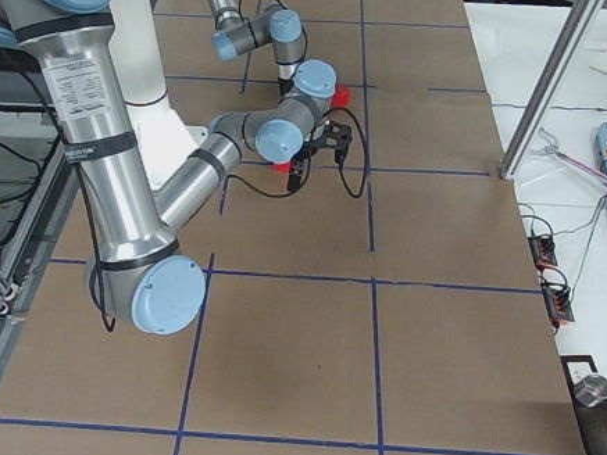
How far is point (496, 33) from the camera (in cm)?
206.5
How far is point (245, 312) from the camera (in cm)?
118.9
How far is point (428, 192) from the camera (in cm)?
141.6
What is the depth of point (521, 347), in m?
1.13
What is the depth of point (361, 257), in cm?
128.4
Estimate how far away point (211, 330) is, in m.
1.16
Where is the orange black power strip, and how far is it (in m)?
(557, 297), 1.289 m
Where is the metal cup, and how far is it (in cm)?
(591, 390), 108.8 cm
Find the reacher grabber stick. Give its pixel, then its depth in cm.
(584, 168), 161.0 cm
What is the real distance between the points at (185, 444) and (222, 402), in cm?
11.0
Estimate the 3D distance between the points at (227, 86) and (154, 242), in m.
1.17
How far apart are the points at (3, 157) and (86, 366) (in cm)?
195.0
